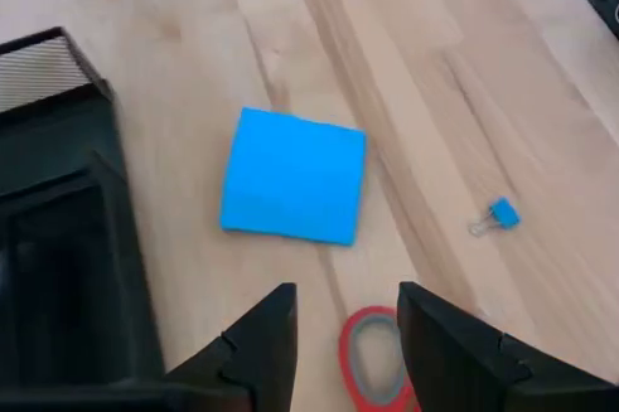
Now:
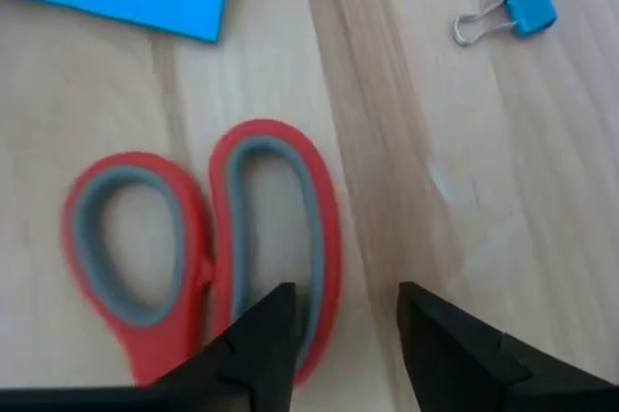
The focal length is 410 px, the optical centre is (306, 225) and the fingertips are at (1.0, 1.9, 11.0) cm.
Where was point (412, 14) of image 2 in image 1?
[446, 221]
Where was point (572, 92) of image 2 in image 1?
[540, 255]
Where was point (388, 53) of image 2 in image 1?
[439, 243]
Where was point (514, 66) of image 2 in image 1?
[507, 245]
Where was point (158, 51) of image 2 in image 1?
[321, 254]
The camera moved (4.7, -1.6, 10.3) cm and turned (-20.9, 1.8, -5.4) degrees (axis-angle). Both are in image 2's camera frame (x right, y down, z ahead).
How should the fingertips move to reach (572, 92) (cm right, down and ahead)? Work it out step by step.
In image 1: (540, 255)
Lens distortion: small
Without the rotation = (540, 255) rotated by (20.9, -1.8, 5.4) degrees = (533, 125)
Disparity in x = 533 − 572 = -39 px
Pixels from centre = 533 − 306 = 227 px
Depth = (focal length × move right − pixels from centre × move ahead) / disparity = (410 × 4.7 − 227 × 10.3) / (-39) = (1927 − 2338.1) / (-39) = -411.1 / (-39) = 10.5 cm
Right of the camera = (x − centre x) × depth / focal length = (572 − 306) × 10.5 / 410 = 6.8 cm
Down from the camera = (y − centre y) × depth / focal length = (92 − 225) × 10.5 / 410 = -3.4 cm
Offset = (right, down, depth) − fingertips = (6.8, -3.4, 10.5) − (1.0, 1.9, 11.0) = (5.8, -5.3, -0.5) cm
Between the fingers? no
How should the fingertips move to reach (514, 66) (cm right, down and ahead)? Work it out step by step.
In image 1: (507, 245)
Lens distortion: small
Without the rotation = (507, 245) rotated by (20.9, -1.8, 5.4) degrees = (504, 111)
Disparity in y = 111 − 66 = 45 px
Pixels from centre = 111 − 225 = -114 px
Depth = (focal length × move down − pixels from centre × move ahead) / disparity = (410 × (-1.6) − (-114) × 10.3) / 45 = (-656 − (-1174.2)) / 45 = 518.2 / 45 = 11.5 cm
Right of the camera = (x − centre x) × depth / focal length = (514 − 306) × 11.5 / 410 = 5.8 cm
Down from the camera = (y − centre y) × depth / focal length = (66 − 225) × 11.5 / 410 = -4.5 cm
Offset = (right, down, depth) − fingertips = (5.8, -4.5, 11.5) − (1.0, 1.9, 11.0) = (4.8, -6.4, 0.5) cm
Between the fingers? no
